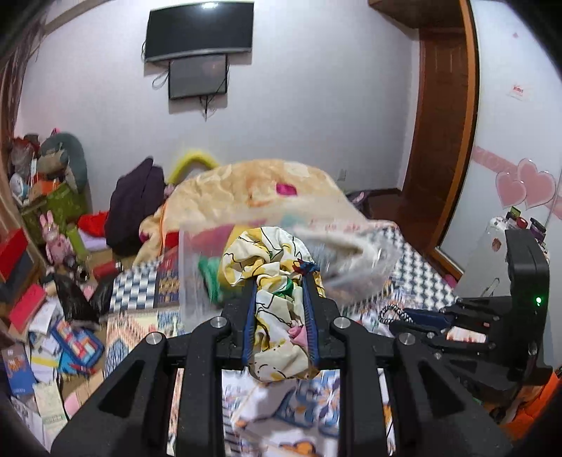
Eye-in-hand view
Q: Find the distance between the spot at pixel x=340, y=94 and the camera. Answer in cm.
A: 150.4 centimetres
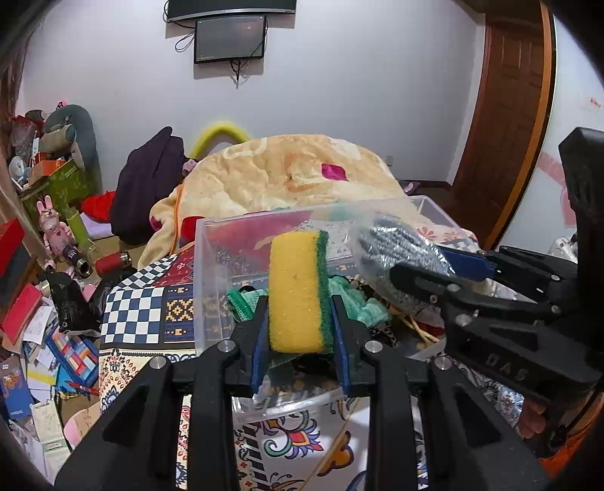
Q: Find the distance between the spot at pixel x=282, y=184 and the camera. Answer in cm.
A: 65.6 centimetres
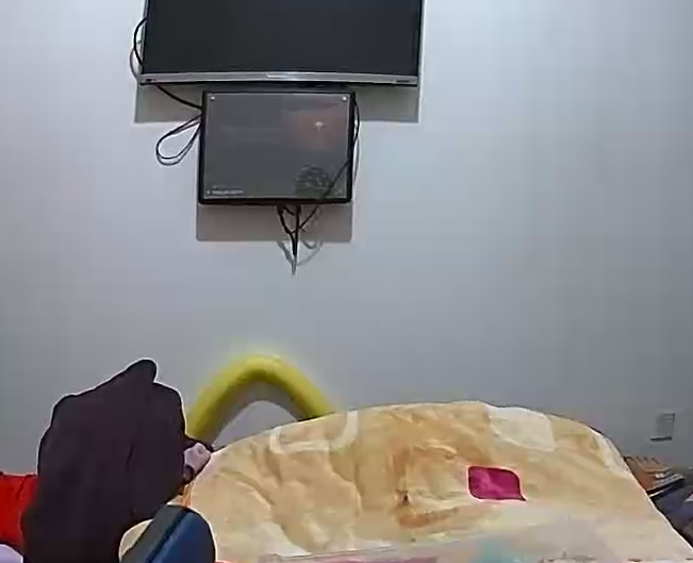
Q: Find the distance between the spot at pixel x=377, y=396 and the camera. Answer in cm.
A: 181.9 centimetres
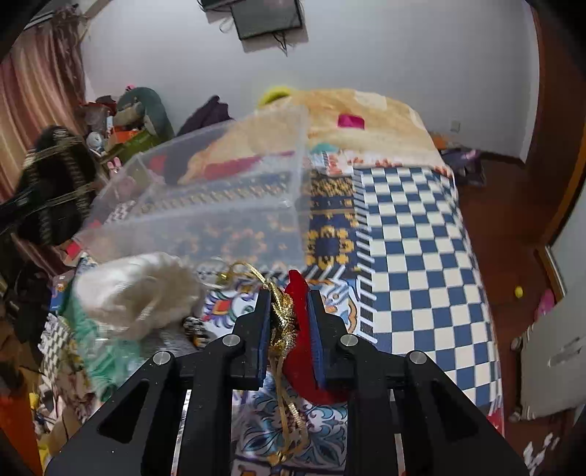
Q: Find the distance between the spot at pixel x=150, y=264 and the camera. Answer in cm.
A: 11.9 centimetres
